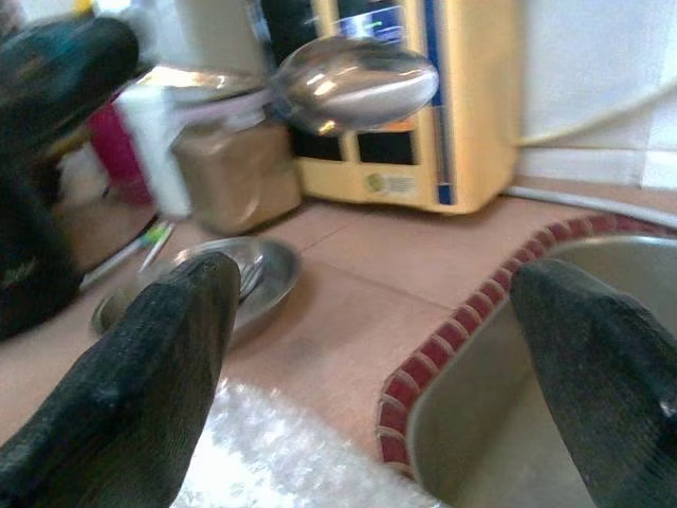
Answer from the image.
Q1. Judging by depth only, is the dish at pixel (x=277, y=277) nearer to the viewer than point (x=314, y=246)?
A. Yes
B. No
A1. A

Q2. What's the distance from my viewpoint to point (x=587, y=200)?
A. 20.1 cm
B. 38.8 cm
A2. B

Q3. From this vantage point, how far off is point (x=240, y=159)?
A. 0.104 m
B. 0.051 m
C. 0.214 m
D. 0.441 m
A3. D

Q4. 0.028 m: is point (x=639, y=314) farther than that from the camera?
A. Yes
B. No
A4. A

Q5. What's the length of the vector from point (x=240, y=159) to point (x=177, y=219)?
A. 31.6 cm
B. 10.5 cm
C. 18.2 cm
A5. C

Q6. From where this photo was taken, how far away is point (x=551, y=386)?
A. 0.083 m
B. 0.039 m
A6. A

